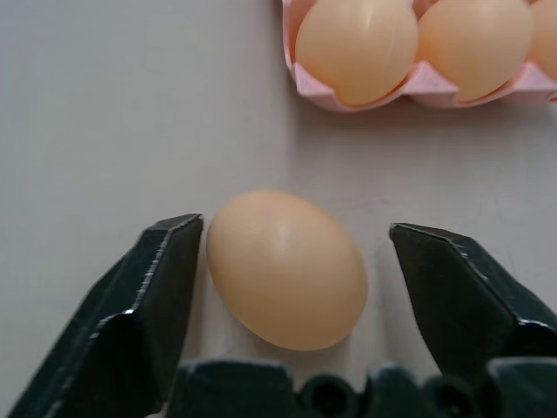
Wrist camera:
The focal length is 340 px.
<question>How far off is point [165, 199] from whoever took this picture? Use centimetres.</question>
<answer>It's about 11.1 centimetres away.</answer>
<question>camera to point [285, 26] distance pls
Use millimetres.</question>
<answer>I'd say 120 millimetres.</answer>
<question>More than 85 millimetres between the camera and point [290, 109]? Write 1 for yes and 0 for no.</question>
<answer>1</answer>
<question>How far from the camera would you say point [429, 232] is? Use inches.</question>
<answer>3.2 inches or so.</answer>
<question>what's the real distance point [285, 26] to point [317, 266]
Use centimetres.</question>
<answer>That's roughly 8.6 centimetres.</answer>
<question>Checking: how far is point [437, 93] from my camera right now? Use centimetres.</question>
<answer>Roughly 12.0 centimetres.</answer>
